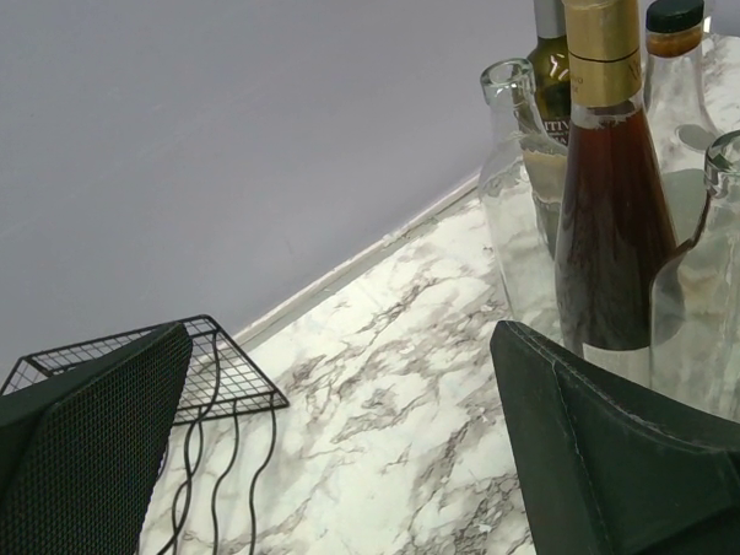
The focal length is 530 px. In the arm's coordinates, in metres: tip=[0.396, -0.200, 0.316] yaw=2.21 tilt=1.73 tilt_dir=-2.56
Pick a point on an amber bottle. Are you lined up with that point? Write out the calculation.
Amber bottle: at (608, 211)
Spot straight below the gripper: below the image
Error right in the image: about 0.112 m
Error up in the image: about 0.125 m
Image right, in the arm's axes = (cos(yaw), sin(yaw)) = (cos(2.21), sin(2.21)) = (-0.597, 0.803)
Image up, in the arm's axes = (-sin(yaw), cos(yaw)) = (-0.803, -0.597)
Move = error right * image right + error up * image up = 0.112 * (-0.597, 0.803) + 0.125 * (-0.803, -0.597) = (-0.167, 0.015) m
Goal = tip + move = (0.396, -0.200) + (-0.167, 0.015) = (0.229, -0.185) m
Length of the move = sqrt((-0.167)^2 + 0.015^2) = 0.168 m
Lined up (within 0.02 m)? 0.168 >= 0.02, so no
